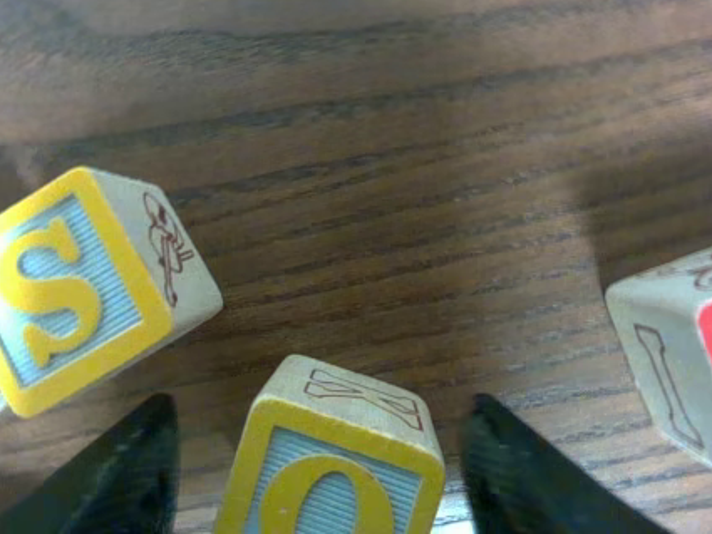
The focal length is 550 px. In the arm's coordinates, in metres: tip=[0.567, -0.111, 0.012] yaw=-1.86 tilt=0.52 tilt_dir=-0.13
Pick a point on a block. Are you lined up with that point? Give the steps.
Block: pixel (339, 472)
Where the gripper would land: (310, 425)
Gap right in the picture ~ 0.006 m
Gap up in the picture ~ -0.001 m
Picture right, in the arm's axes = (cos(yaw), sin(yaw)) = (cos(-1.86), sin(-1.86)) = (-0.285, -0.958)
Picture up, in the arm's axes = (-sin(yaw), cos(yaw)) = (0.958, -0.285)
Move = gap right * picture right + gap up * picture up = 0.006 * (-0.285, -0.958) + (-0.001) * (0.958, -0.285) = (-0.003, -0.005) m
Goal = tip + move = (0.567, -0.111) + (-0.003, -0.005) = (0.564, -0.116) m
Length of the move = sqrt((-0.003)**2 + (-0.005)**2) = 0.006 m
Lined up (within 0.02 m)? 0.006 < 0.02, so yes
